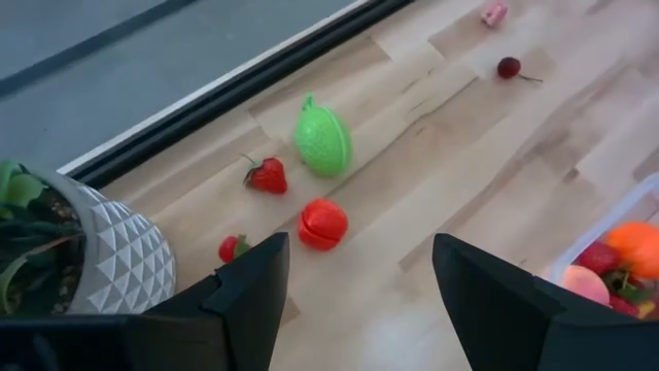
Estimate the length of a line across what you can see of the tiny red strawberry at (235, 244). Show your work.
Physical size ≈ 2.6 cm
Endpoints: (220, 255), (245, 238)
Size in pixels = √((245 − 220)² + (255 − 238)²) = 30 px
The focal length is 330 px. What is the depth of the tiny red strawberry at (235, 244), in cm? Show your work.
Depth = focal length × physical size ÷ size in pixels = 330 × 2.6 ÷ 30 = 28.6 cm
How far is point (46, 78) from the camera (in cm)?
129.5
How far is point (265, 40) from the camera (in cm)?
140.2
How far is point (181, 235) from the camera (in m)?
0.306
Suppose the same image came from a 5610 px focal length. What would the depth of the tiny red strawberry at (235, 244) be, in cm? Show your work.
Depth = focal length × physical size ÷ size in pixels = 5610 × 2.6 ÷ 30 = 486.2 cm
